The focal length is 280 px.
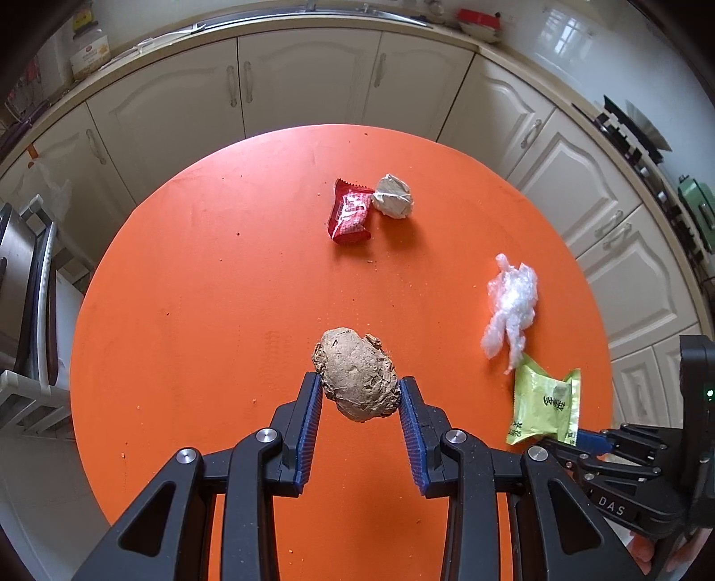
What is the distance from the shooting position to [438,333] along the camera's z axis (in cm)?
21.0

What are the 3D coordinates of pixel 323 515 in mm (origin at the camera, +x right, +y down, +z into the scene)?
(-23, 135, 147)

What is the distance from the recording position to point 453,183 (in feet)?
0.92

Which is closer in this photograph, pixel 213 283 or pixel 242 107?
pixel 213 283

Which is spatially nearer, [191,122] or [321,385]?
[321,385]

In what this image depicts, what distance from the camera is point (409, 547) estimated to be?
0.470 feet

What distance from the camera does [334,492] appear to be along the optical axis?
0.15m

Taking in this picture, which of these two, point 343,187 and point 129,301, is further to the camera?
point 343,187

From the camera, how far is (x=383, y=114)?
833 mm

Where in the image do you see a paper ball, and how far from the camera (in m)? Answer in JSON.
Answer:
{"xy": [393, 197], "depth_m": 0.220}

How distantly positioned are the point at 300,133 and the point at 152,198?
7.46 inches

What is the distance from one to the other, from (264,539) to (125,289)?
0.24 meters

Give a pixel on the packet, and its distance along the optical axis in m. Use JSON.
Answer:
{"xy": [545, 402], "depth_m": 0.171}

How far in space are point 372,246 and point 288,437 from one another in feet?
0.60

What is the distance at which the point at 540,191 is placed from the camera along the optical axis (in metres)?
0.75

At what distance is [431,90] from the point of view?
77.5cm

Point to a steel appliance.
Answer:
[18, 268]

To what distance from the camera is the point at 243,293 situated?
0.650 feet

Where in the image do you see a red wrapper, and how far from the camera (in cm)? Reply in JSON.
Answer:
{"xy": [350, 212], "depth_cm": 22.9}

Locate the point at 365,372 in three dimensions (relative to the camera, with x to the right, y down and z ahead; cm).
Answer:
(0.3, 2.5, 11.5)

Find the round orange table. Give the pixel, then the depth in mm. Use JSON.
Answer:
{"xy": [201, 291], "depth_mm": 193}

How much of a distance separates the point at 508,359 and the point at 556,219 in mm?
851
